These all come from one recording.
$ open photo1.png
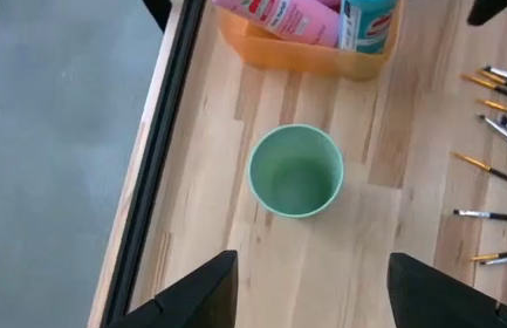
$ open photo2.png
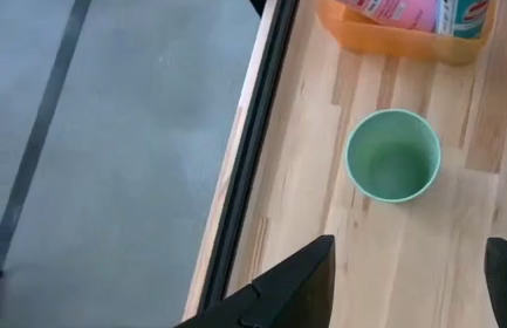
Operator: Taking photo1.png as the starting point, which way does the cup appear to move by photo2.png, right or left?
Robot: right
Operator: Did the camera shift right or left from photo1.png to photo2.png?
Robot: left
